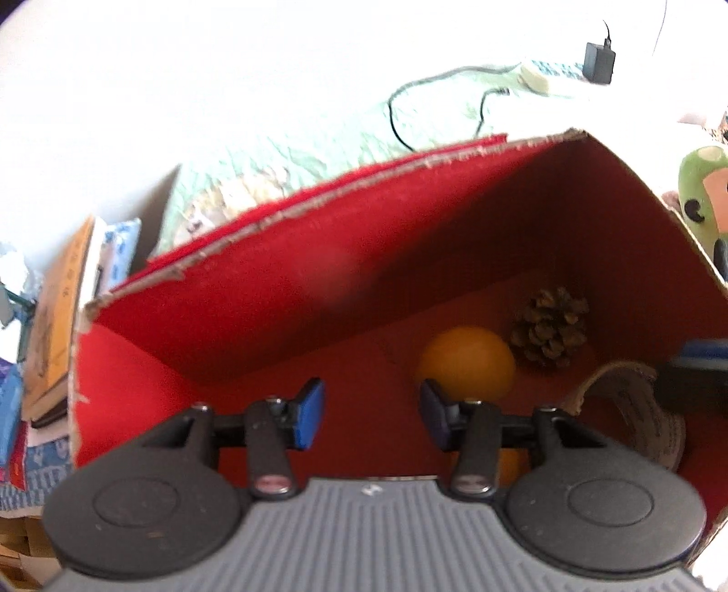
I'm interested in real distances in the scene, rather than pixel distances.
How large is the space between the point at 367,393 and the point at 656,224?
8.12 inches

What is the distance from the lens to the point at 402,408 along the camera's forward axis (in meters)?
0.22

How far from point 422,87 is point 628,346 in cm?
46.4

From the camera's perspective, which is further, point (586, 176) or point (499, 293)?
point (499, 293)

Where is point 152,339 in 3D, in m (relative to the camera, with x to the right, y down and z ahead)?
(-0.133, 0.022, 0.170)

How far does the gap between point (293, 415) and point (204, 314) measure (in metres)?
0.10

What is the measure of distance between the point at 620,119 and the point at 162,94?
2.266ft

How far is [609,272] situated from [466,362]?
11.0cm

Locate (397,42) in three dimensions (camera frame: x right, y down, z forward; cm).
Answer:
(3.3, -39.2, 40.1)

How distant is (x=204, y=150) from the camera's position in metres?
0.45

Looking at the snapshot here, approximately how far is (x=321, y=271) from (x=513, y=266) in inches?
5.79

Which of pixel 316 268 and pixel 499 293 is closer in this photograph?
pixel 316 268

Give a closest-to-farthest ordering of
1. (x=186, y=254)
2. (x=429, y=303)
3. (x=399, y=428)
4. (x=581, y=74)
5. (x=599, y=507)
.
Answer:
(x=599, y=507) < (x=186, y=254) < (x=399, y=428) < (x=429, y=303) < (x=581, y=74)

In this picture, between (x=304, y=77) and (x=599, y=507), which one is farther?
(x=304, y=77)

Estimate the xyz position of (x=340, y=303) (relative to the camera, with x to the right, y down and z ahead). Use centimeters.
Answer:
(-2.1, 0.0, 20.7)

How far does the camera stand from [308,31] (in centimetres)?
35.3

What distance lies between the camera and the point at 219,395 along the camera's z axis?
0.775 feet

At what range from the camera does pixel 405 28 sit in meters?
0.38

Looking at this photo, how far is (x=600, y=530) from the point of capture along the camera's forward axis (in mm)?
40

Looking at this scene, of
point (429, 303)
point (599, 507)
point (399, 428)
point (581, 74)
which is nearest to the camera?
point (599, 507)

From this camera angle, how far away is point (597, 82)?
36.1cm

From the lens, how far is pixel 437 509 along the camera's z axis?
5.3cm

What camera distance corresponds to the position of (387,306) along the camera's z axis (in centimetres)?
22.9
